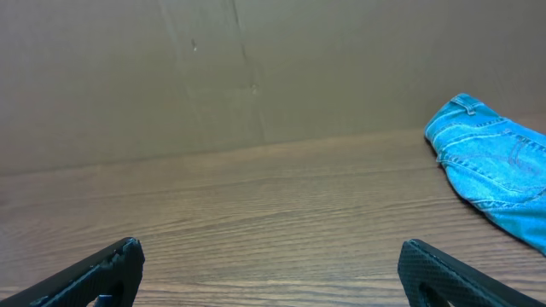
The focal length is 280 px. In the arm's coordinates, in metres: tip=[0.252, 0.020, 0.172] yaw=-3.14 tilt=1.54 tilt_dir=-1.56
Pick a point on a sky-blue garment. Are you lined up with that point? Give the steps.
Sky-blue garment: at (490, 149)
Where the gripper would land if lowered straight down: below the picture
Gap right in the picture ≈ 0.298 m
Gap up in the picture ≈ 0.298 m
Picture right, in the arm's axes = (cos(yaw), sin(yaw)) = (cos(-3.14), sin(-3.14)) = (-1.000, -0.002)
Picture up, in the arm's axes = (-sin(yaw), cos(yaw)) = (0.002, -1.000)
Move = gap right * picture right + gap up * picture up = 0.298 * (-1.000, -0.002) + 0.298 * (0.002, -1.000) = (-0.297, -0.299) m
Goal = tip + move = (0.252, 0.020) + (-0.297, -0.299) = (-0.045, -0.279) m
Length of the move = sqrt((-0.297)^2 + (-0.299)^2) = 0.421 m
Lined up (within 0.02 m)? 0.421 >= 0.02, so no
